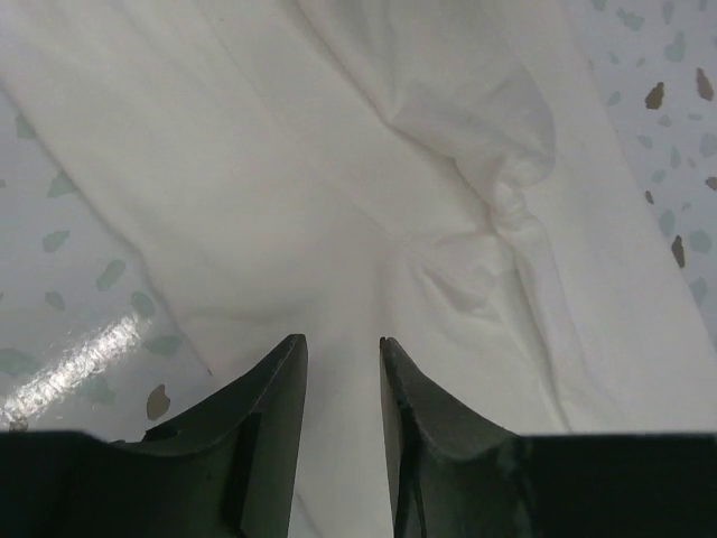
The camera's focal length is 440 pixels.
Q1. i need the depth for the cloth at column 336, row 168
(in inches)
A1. 7.6

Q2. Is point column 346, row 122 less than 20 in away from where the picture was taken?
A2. Yes.

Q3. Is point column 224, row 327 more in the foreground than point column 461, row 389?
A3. Yes.

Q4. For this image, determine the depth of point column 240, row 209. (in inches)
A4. 7.1

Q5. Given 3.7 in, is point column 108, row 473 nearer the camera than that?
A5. Yes.

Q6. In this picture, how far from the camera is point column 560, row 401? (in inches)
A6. 8.9

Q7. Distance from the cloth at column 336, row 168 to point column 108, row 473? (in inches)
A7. 6.6

